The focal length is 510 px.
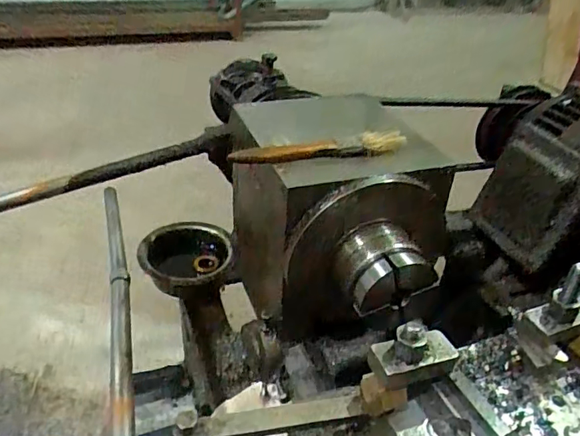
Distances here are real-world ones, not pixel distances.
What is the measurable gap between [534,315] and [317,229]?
6.89 inches

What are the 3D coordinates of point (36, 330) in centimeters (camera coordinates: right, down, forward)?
(-86.9, 38.6, 175.3)

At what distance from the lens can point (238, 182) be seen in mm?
548

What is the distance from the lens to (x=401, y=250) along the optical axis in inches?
15.97

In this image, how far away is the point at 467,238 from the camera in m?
0.674

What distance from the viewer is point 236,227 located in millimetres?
622

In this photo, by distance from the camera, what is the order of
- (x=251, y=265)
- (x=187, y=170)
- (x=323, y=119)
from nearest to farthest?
(x=323, y=119) → (x=251, y=265) → (x=187, y=170)

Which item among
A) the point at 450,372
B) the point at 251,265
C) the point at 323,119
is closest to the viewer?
the point at 450,372

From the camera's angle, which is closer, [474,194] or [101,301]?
[474,194]

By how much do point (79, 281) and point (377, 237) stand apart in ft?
5.614

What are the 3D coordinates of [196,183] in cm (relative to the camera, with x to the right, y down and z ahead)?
(-22.0, -8.1, 120.5)

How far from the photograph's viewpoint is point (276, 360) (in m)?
0.482

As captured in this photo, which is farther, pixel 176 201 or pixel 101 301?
pixel 101 301

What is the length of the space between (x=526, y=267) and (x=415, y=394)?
0.994 ft

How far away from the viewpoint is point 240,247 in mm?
649

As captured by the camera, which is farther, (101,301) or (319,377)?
(101,301)

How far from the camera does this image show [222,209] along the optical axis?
126.3 centimetres

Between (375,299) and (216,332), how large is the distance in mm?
314

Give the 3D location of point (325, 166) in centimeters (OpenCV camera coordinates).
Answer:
(3.0, -4.4, 43.9)

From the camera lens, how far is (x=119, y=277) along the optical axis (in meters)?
0.522

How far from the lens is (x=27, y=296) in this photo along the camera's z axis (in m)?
1.874

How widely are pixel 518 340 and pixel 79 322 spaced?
5.268 ft

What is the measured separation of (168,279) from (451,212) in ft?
1.285
